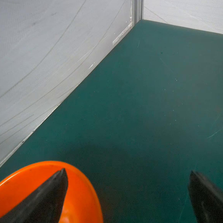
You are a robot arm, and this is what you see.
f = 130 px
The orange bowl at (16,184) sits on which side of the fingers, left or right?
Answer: left
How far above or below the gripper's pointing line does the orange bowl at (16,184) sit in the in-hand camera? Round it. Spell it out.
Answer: down three centimetres
